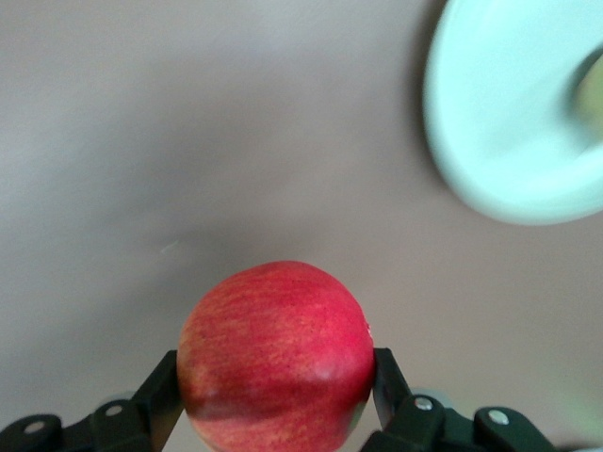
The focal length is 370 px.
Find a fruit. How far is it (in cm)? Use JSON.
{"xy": [277, 362], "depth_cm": 12.1}
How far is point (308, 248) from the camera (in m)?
0.313
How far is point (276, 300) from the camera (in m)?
0.134
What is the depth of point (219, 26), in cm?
23.2
